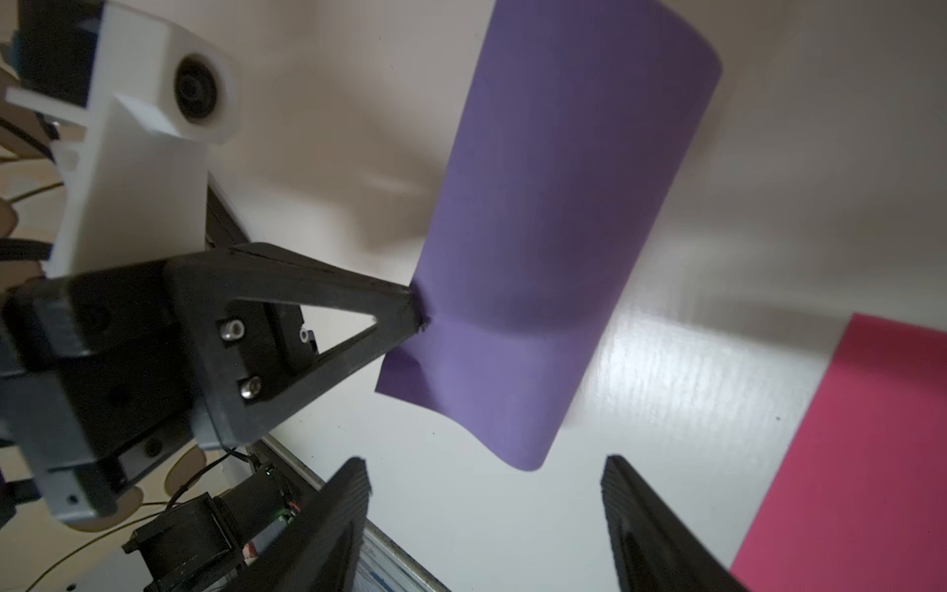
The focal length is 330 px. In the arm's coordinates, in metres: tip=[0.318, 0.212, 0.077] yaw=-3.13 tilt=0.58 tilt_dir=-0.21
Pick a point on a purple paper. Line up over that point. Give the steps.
Purple paper: pixel (564, 205)
Where the gripper would land: (556, 377)
Offset right in the picture ≈ -0.001 m
Offset up in the picture ≈ 0.068 m
Picture right, in the arm's axes = (cos(yaw), sin(yaw)) = (cos(-3.13), sin(-3.13)) = (-1.000, -0.012)
Picture up, in the arm's axes = (-sin(yaw), cos(yaw)) = (0.012, -1.000)
Move = offset right · picture right + offset up · picture up = -0.001 · (-1.000, -0.012) + 0.068 · (0.012, -1.000) = (0.002, -0.068) m
Goal = tip + move = (0.318, 0.212) + (0.002, -0.068) = (0.320, 0.144) m
Length of the move = √(0.002² + (-0.068)²) = 0.068 m
Already lined up (within 0.02 m)? 0.068 ≥ 0.02, so no
